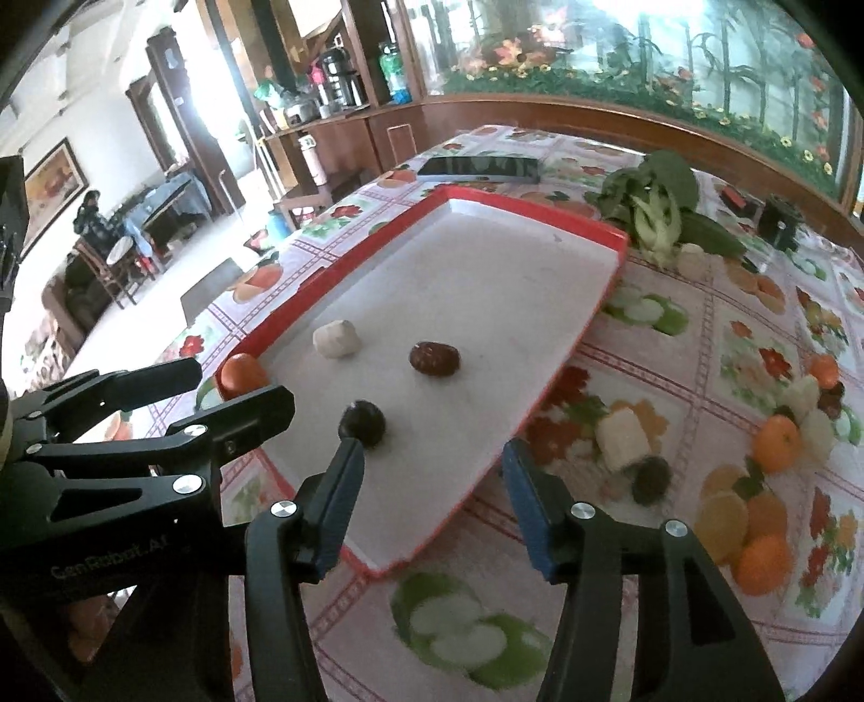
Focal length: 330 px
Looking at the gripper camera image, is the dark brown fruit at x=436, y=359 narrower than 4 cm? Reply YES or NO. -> YES.
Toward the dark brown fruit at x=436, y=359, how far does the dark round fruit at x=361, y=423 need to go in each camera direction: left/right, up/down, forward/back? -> 4.2 cm right; 3.5 cm up; 2.3 cm forward.
